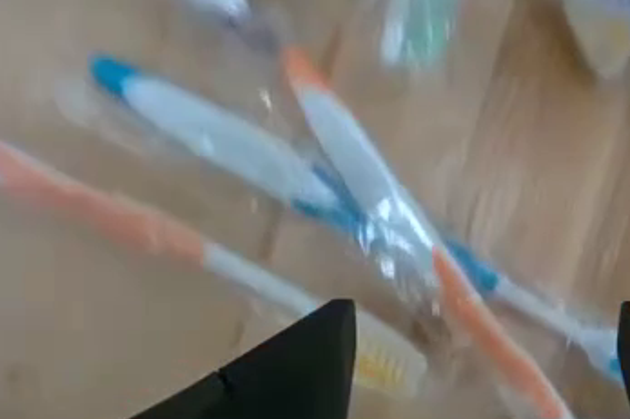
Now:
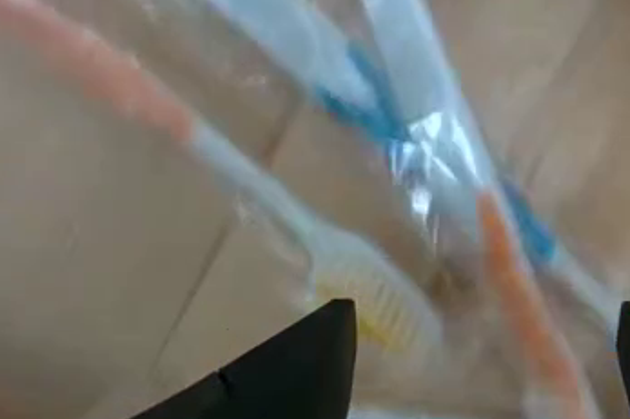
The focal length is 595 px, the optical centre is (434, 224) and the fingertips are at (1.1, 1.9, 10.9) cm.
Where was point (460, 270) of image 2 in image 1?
[430, 313]
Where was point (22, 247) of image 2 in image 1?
[87, 372]
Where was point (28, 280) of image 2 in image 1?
[95, 396]
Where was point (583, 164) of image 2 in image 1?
[506, 211]
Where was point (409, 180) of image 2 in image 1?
[375, 253]
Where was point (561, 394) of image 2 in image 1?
[531, 392]
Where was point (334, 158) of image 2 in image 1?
[316, 248]
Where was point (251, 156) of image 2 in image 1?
[253, 261]
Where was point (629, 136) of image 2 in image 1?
[535, 183]
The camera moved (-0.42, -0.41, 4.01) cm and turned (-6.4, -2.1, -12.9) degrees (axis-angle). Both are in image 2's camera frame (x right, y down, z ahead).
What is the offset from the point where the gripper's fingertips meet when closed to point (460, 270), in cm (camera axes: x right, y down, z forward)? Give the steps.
Match in image 1: (430, 313)
Lens distortion: small
With the camera's turn undone = (430, 313) rotated by (6.4, 2.1, 12.9) degrees = (439, 246)
Parallax in y = 246 - 270 = -24 px
Pixels from centre = 246 - 224 = 22 px
Depth = (focal length * move down - pixels from centre * move ahead) / parallax = (595 * (-0.41) - 22 * 4.01) / (-24) = (-243.95 - 88.22) / (-24) = -332.17 / (-24) = 13.8 cm
Right of the camera = (x - centre x) * depth / focal length = (460 - 434) * 13.8 / 595 = 0.6 cm
Down from the camera = (y - centre y) * depth / focal length = (270 - 224) * 13.8 / 595 = 1.1 cm
Offset = (right, down, depth) - fingertips = (0.6, 1.1, 13.8) - (1.1, 1.9, 10.9) = (-0.5, -0.8, 2.9) cm
Between the fingers? no
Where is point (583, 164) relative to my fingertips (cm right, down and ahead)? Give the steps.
Match in image 1: (506, 211)
Lens distortion: small
With the camera's turn undone = (506, 211) rotated by (6.4, 2.1, 12.9) degrees = (537, 164)
Parallax in x = 537 - 583 = -46 px
Pixels from centre = 537 - 434 = 103 px
Depth = (focal length * move right - pixels from centre * move ahead) / parallax = (595 * (-0.42) - 103 * 4.01) / (-46) = (-249.9 - 413.03) / (-46) = -662.93 / (-46) = 14.4 cm
Right of the camera = (x - centre x) * depth / focal length = (583 - 434) * 14.4 / 595 = 3.6 cm
Down from the camera = (y - centre y) * depth / focal length = (164 - 224) * 14.4 / 595 = -1.5 cm
Offset = (right, down, depth) - fingertips = (3.6, -1.5, 14.4) - (1.1, 1.9, 10.9) = (2.5, -3.4, 3.5) cm
Between the fingers? no
